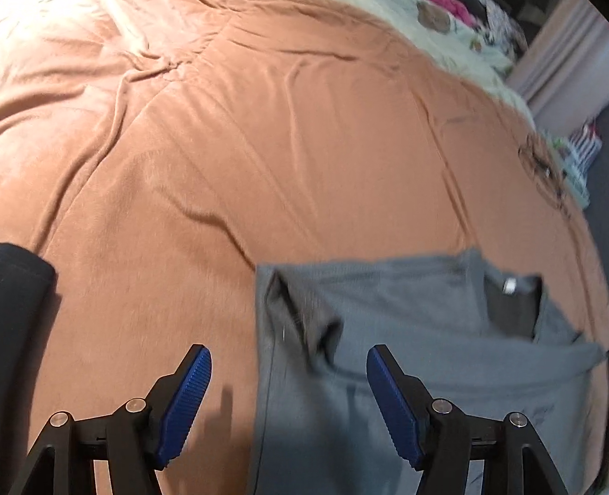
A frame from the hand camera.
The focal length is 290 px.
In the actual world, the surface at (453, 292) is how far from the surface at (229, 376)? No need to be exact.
approx. 21 cm
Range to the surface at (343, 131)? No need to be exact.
approx. 32 cm
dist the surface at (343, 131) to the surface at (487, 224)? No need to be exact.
approx. 23 cm
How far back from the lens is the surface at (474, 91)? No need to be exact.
approx. 61 cm
